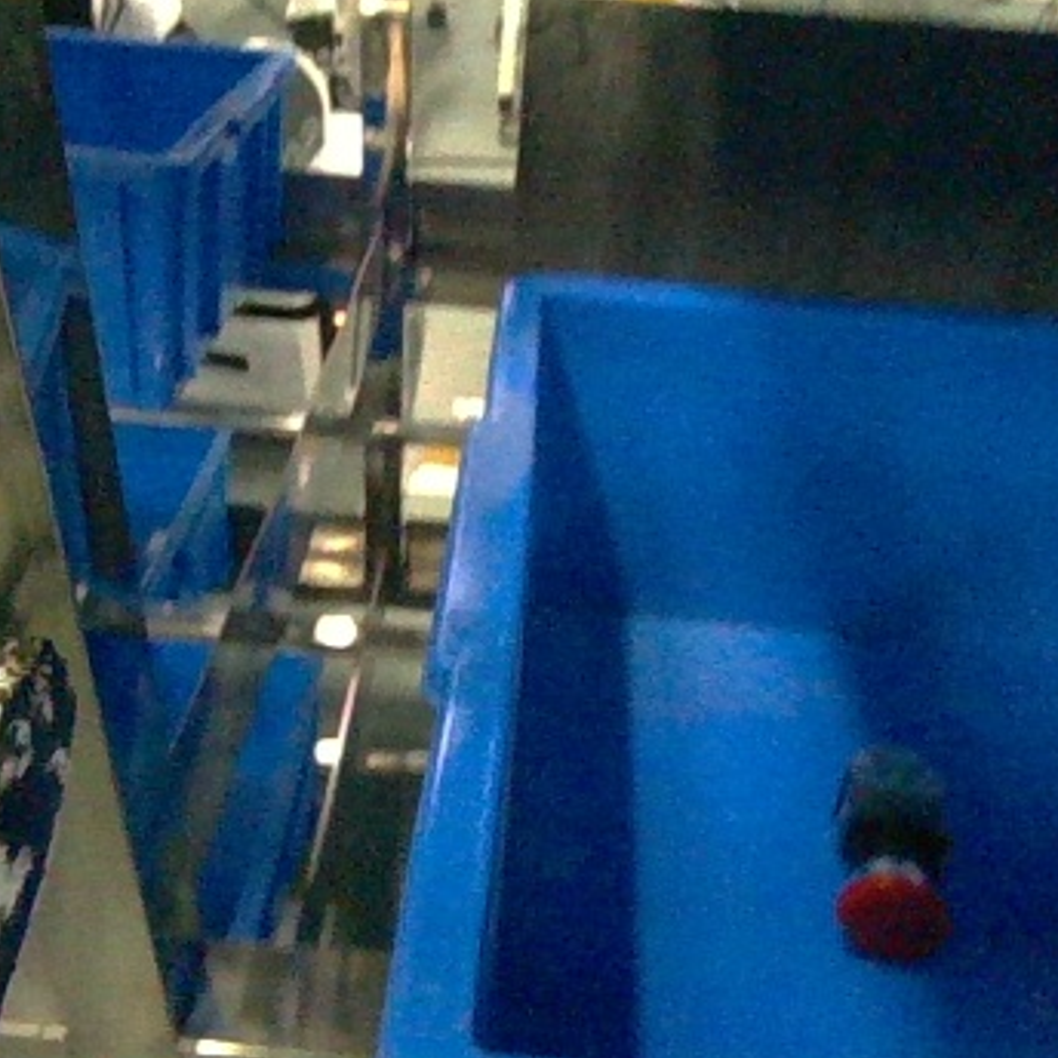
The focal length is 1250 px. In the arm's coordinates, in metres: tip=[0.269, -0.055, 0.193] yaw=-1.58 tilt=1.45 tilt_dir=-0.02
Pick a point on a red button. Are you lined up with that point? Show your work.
Red button: pixel (896, 865)
Where the gripper would land if it went straight down: below the picture
Gap right in the picture ≈ 0.152 m
Gap up in the picture ≈ 0.175 m
Picture right, in the arm's axes = (cos(yaw), sin(yaw)) = (cos(-1.58), sin(-1.58)) = (-0.009, -1.000)
Picture up, in the arm's axes = (-sin(yaw), cos(yaw)) = (1.000, -0.009)
Move = gap right · picture right + gap up · picture up = 0.152 · (-0.009, -1.000) + 0.175 · (1.000, -0.009) = (0.174, -0.154) m
New position = tip + move = (0.269, -0.055) + (0.174, -0.154) = (0.443, -0.209) m
Distance to move = √(0.174² + (-0.154)²) = 0.232 m
Lined up (within 0.02 m)? 0.232 ≥ 0.02, so no
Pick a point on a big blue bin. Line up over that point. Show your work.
Big blue bin: pixel (512, 641)
Where the gripper would land if it went straight down: below the picture
Gap right in the picture ≈ 0.008 m
Gap up in the picture ≈ 0.151 m
Picture right, in the arm's axes = (cos(yaw), sin(yaw)) = (cos(-1.58), sin(-1.58)) = (-0.009, -1.000)
Picture up, in the arm's axes = (-sin(yaw), cos(yaw)) = (1.000, -0.009)
Move = gap right · picture right + gap up · picture up = 0.008 · (-0.009, -1.000) + 0.151 · (1.000, -0.009) = (0.151, -0.009) m
New position = tip + move = (0.269, -0.055) + (0.151, -0.009) = (0.420, -0.064) m
Distance to move = √(0.151² + (-0.009)²) = 0.151 m
Already lined up (within 0.02 m)? 0.151 ≥ 0.02, so no
